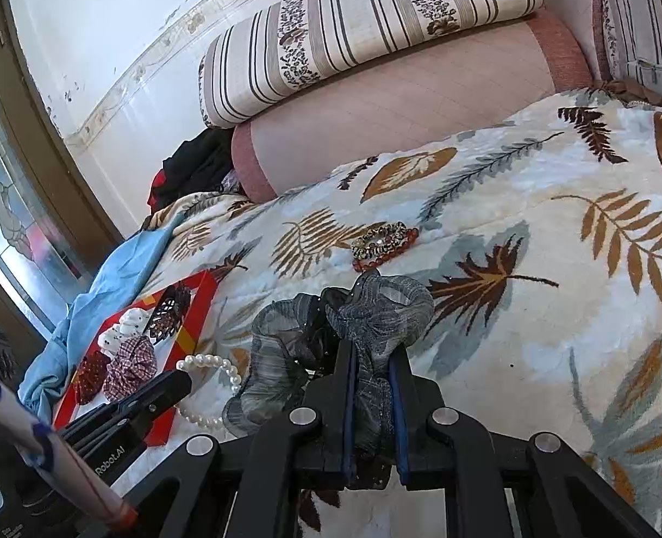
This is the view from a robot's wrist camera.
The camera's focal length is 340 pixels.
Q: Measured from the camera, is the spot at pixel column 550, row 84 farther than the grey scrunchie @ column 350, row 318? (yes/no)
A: Yes.
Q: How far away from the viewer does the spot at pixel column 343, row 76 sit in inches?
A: 22.5 inches.
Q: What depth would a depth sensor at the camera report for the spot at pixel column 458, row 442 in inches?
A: Approximately 2.5 inches.
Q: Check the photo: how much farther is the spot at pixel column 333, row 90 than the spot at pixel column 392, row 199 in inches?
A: My estimate is 6.6 inches.
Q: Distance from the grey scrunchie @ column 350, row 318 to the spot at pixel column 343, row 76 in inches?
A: It comes to 23.5 inches.
